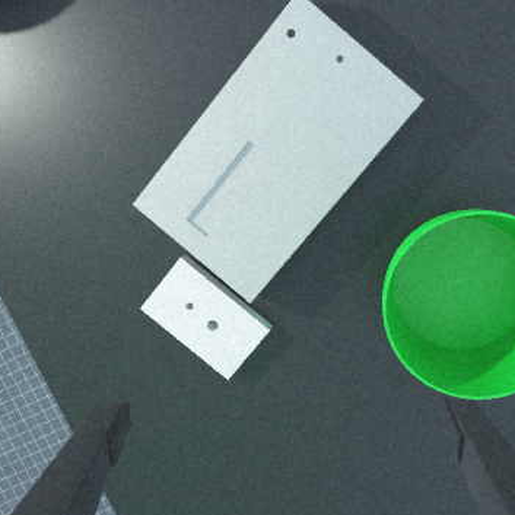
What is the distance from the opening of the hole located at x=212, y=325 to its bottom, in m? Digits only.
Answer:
0.011
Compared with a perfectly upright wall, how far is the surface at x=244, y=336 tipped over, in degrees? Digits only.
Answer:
90
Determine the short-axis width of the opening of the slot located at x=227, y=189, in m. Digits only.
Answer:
0.018
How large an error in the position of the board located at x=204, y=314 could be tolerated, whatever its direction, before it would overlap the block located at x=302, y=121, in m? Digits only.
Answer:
0.011
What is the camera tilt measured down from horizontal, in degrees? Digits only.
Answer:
78
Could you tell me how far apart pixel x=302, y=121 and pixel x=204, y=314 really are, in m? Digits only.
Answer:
0.147
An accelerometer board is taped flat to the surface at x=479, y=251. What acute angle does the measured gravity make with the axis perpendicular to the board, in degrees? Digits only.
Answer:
0
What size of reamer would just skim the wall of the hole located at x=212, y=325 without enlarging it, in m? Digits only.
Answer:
0.008
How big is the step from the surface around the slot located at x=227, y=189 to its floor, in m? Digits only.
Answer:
0.003
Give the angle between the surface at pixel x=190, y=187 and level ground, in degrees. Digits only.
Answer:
0
